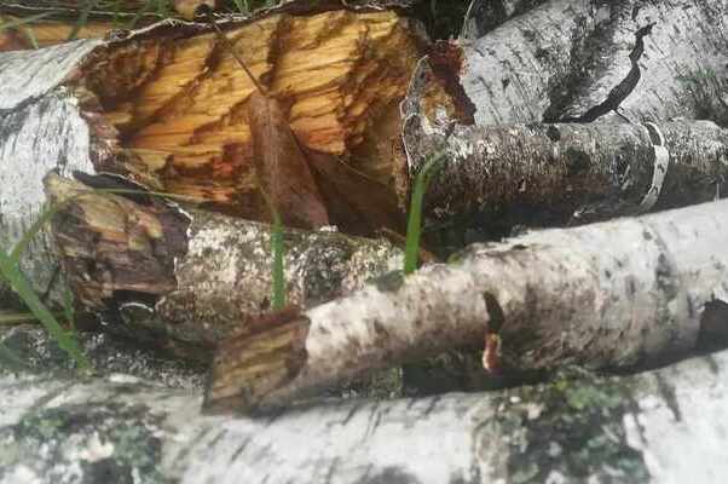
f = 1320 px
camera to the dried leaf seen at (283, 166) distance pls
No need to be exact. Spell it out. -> seventy-nine centimetres
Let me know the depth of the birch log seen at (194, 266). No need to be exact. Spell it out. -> seventy-five centimetres
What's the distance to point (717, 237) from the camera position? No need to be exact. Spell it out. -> seventy centimetres
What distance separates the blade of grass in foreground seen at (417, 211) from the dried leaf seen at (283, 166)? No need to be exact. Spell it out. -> twelve centimetres
